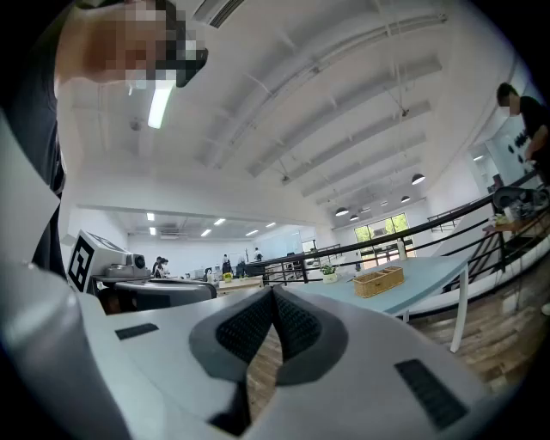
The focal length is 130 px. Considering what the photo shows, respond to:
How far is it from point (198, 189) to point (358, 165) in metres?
5.34

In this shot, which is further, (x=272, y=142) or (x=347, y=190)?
(x=347, y=190)

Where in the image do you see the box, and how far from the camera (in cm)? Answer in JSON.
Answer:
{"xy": [378, 281], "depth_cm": 55.6}

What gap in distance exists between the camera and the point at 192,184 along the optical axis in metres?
2.51

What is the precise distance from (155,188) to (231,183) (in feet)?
5.84

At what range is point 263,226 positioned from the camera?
5.81 metres

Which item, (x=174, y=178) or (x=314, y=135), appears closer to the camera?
(x=174, y=178)

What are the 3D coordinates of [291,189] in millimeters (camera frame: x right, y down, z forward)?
(750, -1390, 5321)

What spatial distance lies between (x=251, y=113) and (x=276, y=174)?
7.984 feet

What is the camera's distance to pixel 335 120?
8.277 ft

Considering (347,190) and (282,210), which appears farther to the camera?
(347,190)

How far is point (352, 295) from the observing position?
25.35 inches

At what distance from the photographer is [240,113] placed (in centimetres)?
182.7

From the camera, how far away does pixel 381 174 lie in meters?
4.51

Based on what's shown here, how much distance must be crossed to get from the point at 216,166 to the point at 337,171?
433.0cm

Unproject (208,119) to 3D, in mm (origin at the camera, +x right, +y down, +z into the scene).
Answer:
(-1209, -1901, 1883)

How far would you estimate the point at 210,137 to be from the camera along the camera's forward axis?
2.26 m

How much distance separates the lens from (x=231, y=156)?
8.855 ft
